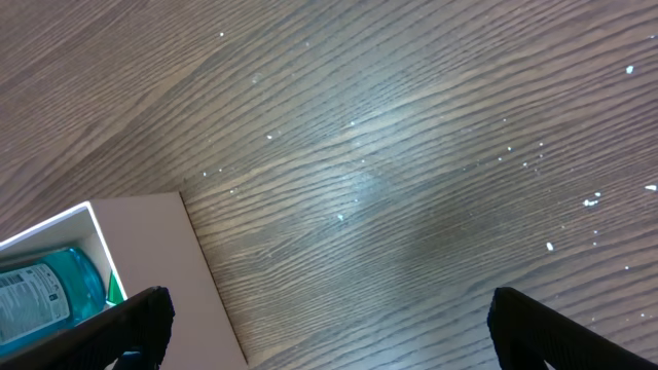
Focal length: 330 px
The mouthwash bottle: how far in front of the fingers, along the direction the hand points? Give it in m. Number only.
0.166
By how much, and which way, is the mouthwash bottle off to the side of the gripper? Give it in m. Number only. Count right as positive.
-0.257
